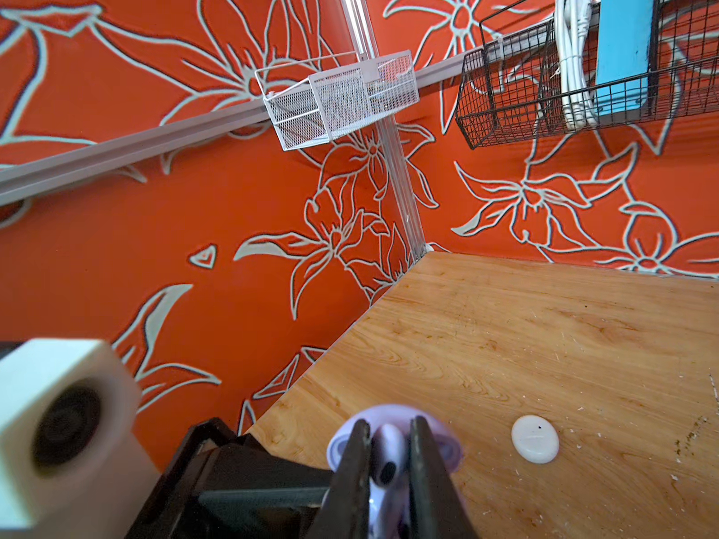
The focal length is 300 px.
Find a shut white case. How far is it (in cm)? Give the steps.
Location: (534, 439)
Edge pixels: (512, 439), (558, 439)
Span in the image = 558 − 512 = 46 px
True span ≈ 4.9 cm
Depth = focal length × true span / span in the image = 300 × 4.9 / 46 = 32.0 cm
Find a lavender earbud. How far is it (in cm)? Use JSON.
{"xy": [388, 459], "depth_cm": 9.5}
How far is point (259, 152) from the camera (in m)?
0.541
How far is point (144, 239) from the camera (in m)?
0.432
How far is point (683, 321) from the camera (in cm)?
43.1
